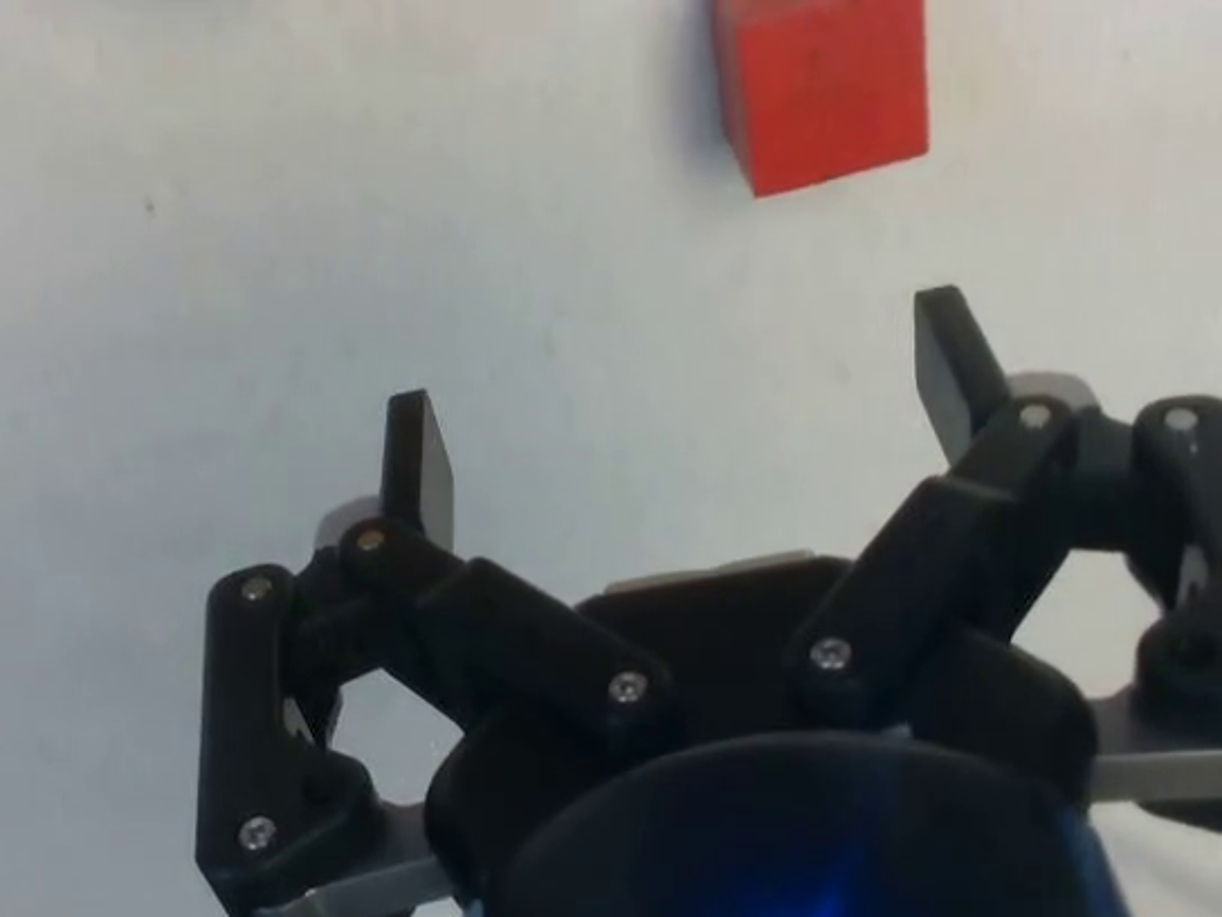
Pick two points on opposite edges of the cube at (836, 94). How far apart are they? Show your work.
Physical size: about 5.8 cm
Edges: (720, 99), (926, 91)
Apparent size = sqrt((926 - 720)^2 + (99 - 91)^2) = 206 px
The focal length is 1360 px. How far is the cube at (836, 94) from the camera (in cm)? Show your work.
Distance from the camera = focal length * physical size / apparent size = 1360 * 5.8 / 206 = 38.3 cm
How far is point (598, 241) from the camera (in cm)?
44.1
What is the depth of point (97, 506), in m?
0.495
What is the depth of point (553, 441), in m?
0.489
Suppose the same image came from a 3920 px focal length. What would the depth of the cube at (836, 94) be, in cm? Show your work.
Distance from the camera = focal length * physical size / apparent size = 3920 * 5.8 / 206 = 110.4 cm
